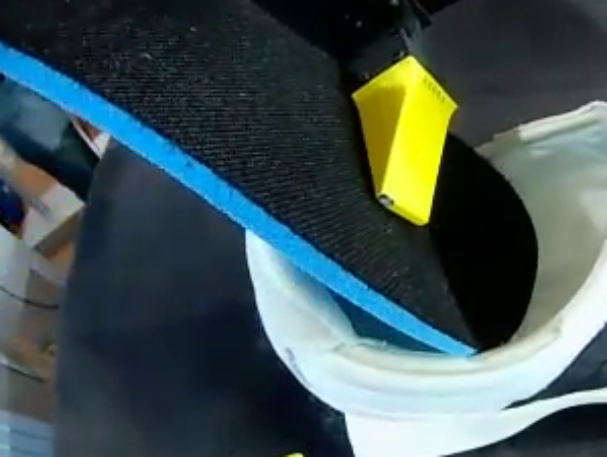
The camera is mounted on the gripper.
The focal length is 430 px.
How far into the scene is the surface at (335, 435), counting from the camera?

20 centimeters

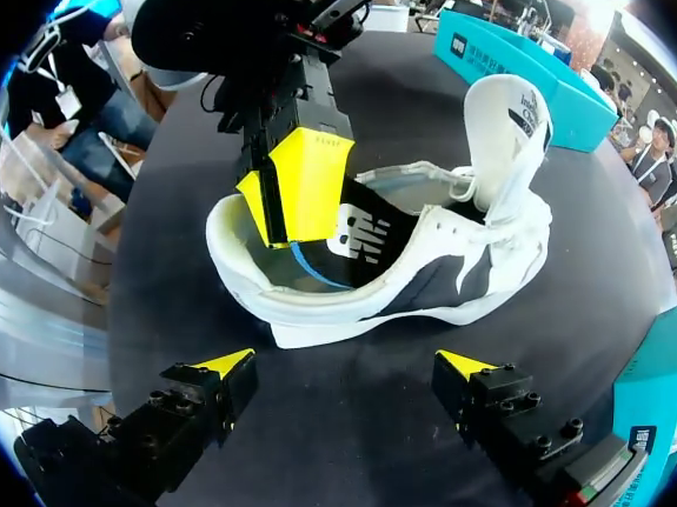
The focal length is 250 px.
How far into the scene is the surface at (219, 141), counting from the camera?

31 centimeters

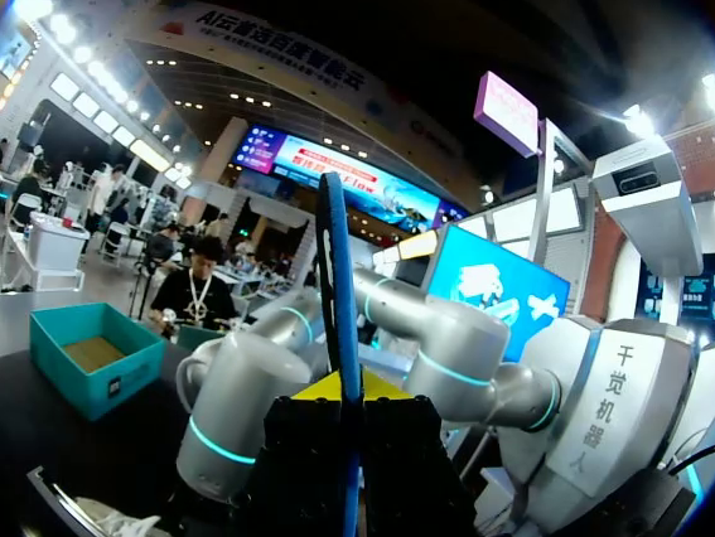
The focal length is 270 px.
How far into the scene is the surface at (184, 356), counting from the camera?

88 centimeters

